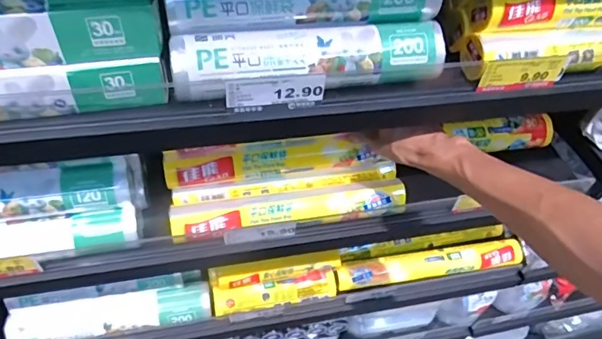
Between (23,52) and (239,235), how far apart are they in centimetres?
31.7

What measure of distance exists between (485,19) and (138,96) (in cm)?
33.5

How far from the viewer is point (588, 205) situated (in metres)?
0.38

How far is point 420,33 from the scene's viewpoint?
434 mm

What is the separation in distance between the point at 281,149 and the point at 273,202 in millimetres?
68

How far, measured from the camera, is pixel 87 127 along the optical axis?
1.402ft

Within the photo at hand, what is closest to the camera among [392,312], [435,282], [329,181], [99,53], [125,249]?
[99,53]

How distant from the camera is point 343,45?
0.42 metres

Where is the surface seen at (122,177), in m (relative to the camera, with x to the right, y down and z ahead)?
(-0.204, 0.009, 0.533)

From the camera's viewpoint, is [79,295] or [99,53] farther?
[79,295]

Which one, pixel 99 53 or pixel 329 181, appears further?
pixel 329 181

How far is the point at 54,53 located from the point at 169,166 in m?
0.21

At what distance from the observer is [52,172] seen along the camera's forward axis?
20.60 inches

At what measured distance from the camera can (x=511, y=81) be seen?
474 millimetres

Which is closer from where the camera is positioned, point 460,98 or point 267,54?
point 267,54

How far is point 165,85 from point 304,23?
0.453 ft

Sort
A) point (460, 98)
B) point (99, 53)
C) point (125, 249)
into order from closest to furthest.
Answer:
point (99, 53) < point (460, 98) < point (125, 249)

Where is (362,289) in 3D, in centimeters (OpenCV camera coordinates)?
(10.8, 21.0, 81.8)

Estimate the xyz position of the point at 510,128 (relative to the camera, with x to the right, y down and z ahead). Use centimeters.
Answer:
(31.6, -6.1, 70.1)

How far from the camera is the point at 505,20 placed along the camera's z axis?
448mm

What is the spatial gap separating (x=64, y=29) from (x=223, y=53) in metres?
0.12

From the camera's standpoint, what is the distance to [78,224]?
1.781 ft

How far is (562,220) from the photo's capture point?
38.7cm
